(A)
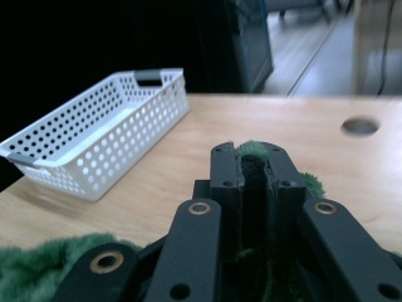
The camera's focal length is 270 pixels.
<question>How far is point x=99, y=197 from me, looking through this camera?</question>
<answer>413 millimetres.</answer>
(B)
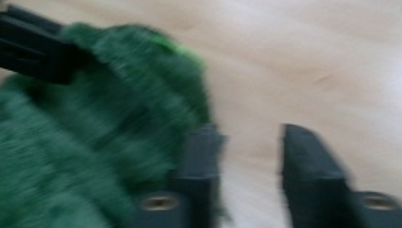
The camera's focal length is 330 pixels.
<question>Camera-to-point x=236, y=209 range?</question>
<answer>145 millimetres.</answer>
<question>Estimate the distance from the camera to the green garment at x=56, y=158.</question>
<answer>157 millimetres.</answer>
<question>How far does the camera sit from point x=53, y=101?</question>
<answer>183 millimetres.</answer>
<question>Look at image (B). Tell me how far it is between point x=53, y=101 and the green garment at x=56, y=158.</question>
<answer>40 millimetres.</answer>
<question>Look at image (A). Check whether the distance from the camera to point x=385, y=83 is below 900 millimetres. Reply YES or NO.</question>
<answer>NO.</answer>
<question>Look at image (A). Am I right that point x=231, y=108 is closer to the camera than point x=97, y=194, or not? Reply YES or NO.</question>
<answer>NO.</answer>
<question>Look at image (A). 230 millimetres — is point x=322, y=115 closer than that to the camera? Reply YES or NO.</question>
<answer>NO.</answer>
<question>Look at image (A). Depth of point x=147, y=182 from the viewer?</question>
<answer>413 millimetres.</answer>
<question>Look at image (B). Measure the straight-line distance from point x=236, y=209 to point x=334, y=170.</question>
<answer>79 millimetres.</answer>
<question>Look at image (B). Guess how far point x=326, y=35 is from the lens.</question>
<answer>208 millimetres.</answer>
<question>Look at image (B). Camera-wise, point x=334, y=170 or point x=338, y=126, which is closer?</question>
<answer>Point x=334, y=170.</answer>
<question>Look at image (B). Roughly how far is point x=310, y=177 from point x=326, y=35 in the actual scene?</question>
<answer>160 millimetres.</answer>
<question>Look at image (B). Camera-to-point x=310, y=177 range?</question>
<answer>73 millimetres.</answer>
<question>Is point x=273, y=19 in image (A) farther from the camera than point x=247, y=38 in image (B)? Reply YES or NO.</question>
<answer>YES.</answer>
